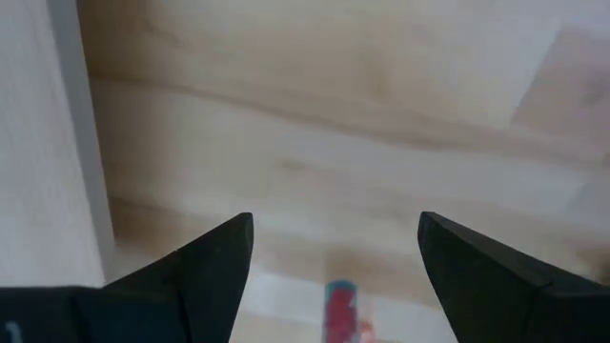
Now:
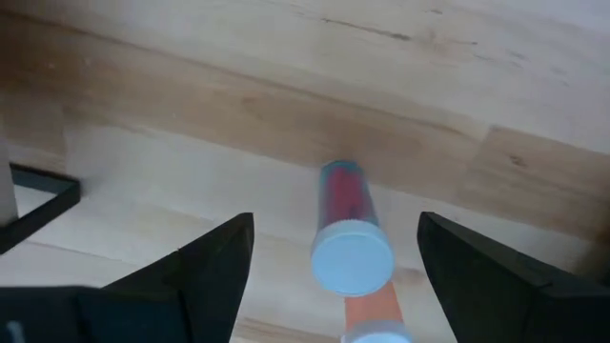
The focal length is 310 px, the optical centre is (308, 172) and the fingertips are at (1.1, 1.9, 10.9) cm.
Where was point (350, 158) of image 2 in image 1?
[346, 277]
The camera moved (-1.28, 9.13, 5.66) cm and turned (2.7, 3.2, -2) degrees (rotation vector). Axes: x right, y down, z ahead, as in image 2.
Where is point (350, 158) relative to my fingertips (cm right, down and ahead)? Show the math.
Same point in image 1: (346, 277)
Lens distortion: small
Without the rotation = (346, 277) rotated by (-2.7, -3.2, 2) degrees = (325, 294)
Parallax in y = 294 - 158 = 136 px
Pixels from centre = 294 - 172 = 122 px
Depth = (focal length * move down - pixels from centre * move ahead) / parallax = (310 * 9.13 - 122 * 5.66) / 136 = (2830.3 - 690.52) / 136 = 2139.78 / 136 = 15.7 cm
Right of the camera = (x - centre x) * depth / focal length = (350 - 308) * 15.7 / 310 = 2.1 cm
Down from the camera = (y - centre y) * depth / focal length = (158 - 172) * 15.7 / 310 = -0.7 cm
Offset = (right, down, depth) - fingertips = (2.1, -0.7, 15.7) - (1.1, 1.9, 10.9) = (1.0, -2.6, 4.8) cm
Would the fingertips close on that exact spot? no
